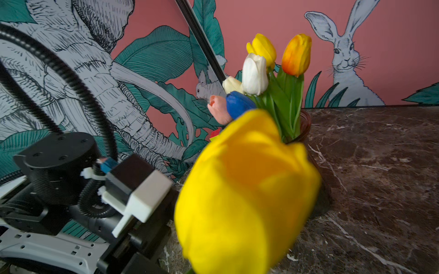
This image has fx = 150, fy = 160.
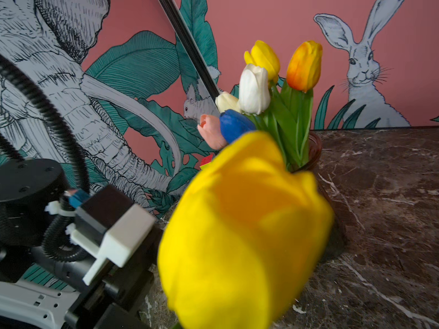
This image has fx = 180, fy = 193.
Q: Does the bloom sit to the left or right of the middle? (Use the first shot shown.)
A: right
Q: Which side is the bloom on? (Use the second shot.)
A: right
